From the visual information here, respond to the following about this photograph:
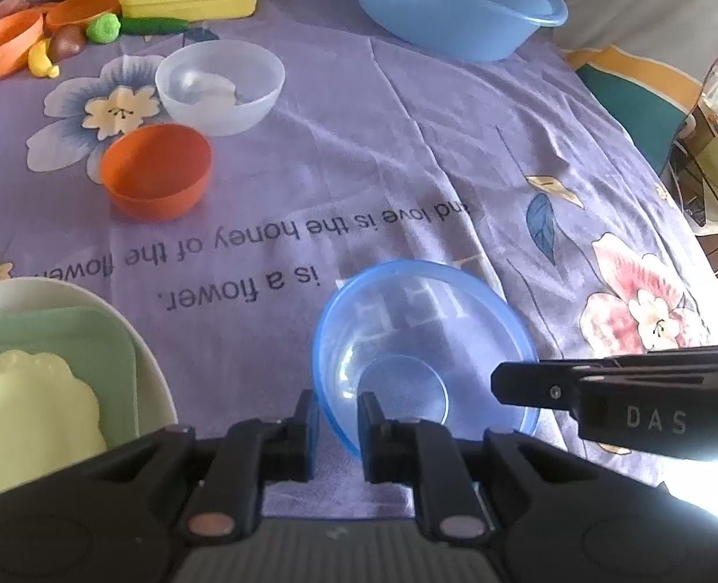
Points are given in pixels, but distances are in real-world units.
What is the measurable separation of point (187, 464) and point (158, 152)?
0.685ft

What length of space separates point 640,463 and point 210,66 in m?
0.425

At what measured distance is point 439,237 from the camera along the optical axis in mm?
272

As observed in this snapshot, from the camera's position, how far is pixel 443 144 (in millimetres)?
324

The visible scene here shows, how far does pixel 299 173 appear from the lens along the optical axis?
0.273 meters

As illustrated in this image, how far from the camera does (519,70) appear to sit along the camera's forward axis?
17.05 inches

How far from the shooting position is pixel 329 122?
307 millimetres

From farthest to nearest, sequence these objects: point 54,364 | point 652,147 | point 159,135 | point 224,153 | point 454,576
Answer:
point 652,147 → point 224,153 → point 159,135 → point 54,364 → point 454,576

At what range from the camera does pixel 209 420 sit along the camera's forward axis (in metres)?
0.185

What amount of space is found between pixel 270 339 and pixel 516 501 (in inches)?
6.39

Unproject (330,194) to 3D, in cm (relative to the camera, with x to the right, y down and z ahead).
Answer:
(-1.8, -6.2, 26.9)

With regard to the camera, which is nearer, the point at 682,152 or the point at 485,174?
the point at 485,174

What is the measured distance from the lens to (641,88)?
19.45 inches

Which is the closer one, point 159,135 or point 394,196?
point 159,135

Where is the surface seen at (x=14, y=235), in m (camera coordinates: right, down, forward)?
(-0.218, -0.037, 0.203)

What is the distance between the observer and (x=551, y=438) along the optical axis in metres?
0.217

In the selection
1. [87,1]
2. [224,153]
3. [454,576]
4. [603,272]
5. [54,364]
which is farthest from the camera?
[87,1]

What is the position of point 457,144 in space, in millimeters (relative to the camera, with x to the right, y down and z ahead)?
(81, -119, 327)

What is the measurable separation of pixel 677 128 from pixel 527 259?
456 mm

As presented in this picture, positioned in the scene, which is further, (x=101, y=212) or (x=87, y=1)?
(x=87, y=1)

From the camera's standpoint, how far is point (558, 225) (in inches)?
12.08

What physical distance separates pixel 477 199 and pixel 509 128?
0.120 metres
